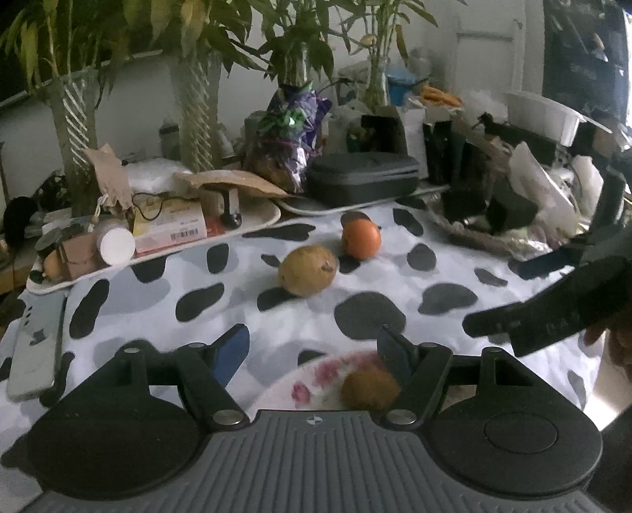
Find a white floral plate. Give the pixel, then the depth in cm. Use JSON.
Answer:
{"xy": [284, 388], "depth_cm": 19.0}

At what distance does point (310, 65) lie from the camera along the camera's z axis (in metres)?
0.515

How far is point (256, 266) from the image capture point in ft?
1.137

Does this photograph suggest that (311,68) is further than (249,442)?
Yes

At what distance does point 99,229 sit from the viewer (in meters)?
0.319

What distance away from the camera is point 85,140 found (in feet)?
1.176

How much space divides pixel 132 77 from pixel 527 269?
1091 mm

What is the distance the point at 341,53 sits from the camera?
980 mm

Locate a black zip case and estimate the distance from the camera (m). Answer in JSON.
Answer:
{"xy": [363, 177], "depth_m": 0.460}

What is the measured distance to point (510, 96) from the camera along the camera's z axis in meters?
0.543

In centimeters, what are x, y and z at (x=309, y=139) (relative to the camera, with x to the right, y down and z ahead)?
(-0.8, -21.8, 49.1)

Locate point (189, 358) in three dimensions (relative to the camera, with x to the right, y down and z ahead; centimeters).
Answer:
(-4.2, 3.2, 8.9)

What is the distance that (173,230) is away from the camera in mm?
375

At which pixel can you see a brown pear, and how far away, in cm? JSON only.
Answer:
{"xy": [307, 275], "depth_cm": 29.1}

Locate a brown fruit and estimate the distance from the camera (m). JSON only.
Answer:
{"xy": [369, 388], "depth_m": 0.180}

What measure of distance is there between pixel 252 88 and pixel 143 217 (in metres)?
0.745

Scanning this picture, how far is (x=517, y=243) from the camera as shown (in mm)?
357

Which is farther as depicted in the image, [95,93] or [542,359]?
[95,93]

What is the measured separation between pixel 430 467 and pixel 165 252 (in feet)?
1.247

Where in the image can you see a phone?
(35, 347)

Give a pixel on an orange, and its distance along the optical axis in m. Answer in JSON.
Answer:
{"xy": [360, 238], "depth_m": 0.354}

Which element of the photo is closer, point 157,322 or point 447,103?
point 157,322

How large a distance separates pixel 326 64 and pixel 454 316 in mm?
560
